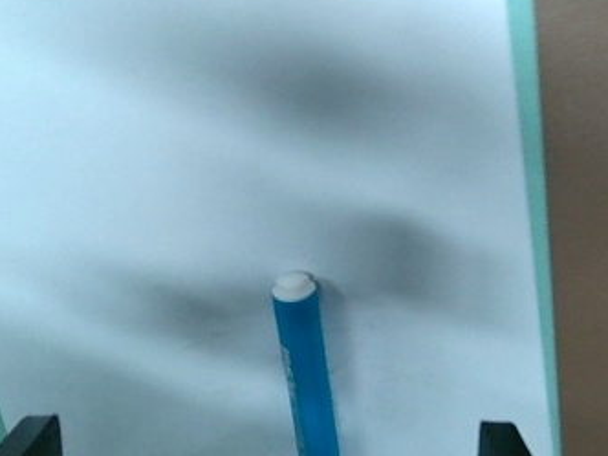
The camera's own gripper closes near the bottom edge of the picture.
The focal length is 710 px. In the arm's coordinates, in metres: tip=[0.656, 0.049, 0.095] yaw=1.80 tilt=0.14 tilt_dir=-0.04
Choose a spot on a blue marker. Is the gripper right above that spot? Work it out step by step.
Blue marker: at (295, 292)
Going straight down, the gripper lands at: (298, 292)
Gap right in the picture ≈ -0.001 m
Gap up in the picture ≈ 0.000 m
Picture right, in the arm's axes = (cos(yaw), sin(yaw)) = (cos(1.80), sin(1.80)) = (-0.227, 0.974)
Picture up, in the arm's axes = (-sin(yaw), cos(yaw)) = (-0.974, -0.227)
Move = gap right · picture right + gap up · picture up = -0.001 · (-0.227, 0.974) + 0.000 · (-0.974, -0.227) = (0.000, -0.001) m
Goal = tip + move = (0.656, 0.049) + (0.000, -0.001) = (0.656, 0.048) m
Length of the move = √(0.000² + (-0.001)²) = 0.001 m
Lined up (within 0.02 m)? 0.001 < 0.02, so yes
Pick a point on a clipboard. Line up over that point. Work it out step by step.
Clipboard: at (185, 68)
Going straight down, the gripper lands at: (298, 292)
Gap right in the picture ≈ -0.038 m
Gap up in the picture ≈ 0.077 m
Picture right, in the arm's axes = (cos(yaw), sin(yaw)) = (cos(1.80), sin(1.80)) = (-0.227, 0.974)
Picture up, in the arm's axes = (-sin(yaw), cos(yaw)) = (-0.974, -0.227)
Move = gap right · picture right + gap up · picture up = -0.038 · (-0.227, 0.974) + 0.077 · (-0.974, -0.227) = (-0.066, -0.054) m
Goal = tip + move = (0.656, 0.049) + (-0.066, -0.054) = (0.590, -0.005) m
Length of the move = √((-0.066)² + (-0.054)²) = 0.085 m
Lined up before the move (within 0.02 m)? 0.085 ≥ 0.02, so no
